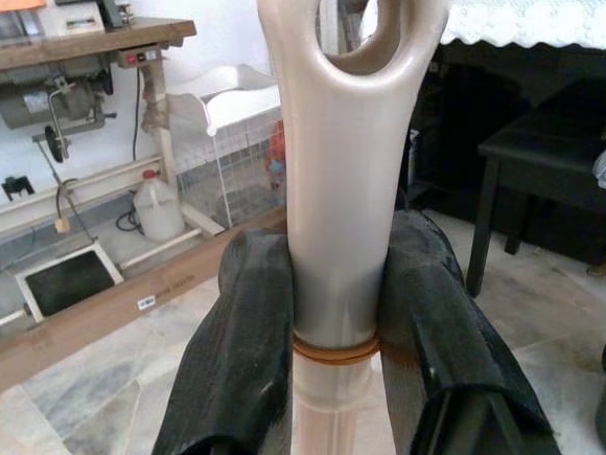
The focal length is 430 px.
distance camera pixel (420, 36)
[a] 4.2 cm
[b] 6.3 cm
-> b
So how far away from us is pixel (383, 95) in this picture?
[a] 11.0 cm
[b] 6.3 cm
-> b
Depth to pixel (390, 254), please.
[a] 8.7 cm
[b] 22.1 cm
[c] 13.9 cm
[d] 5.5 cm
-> a
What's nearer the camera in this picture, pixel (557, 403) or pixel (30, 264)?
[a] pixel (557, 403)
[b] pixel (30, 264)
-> a
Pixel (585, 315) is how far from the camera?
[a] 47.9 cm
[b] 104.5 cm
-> b
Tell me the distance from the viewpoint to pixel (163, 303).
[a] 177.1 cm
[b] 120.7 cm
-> b
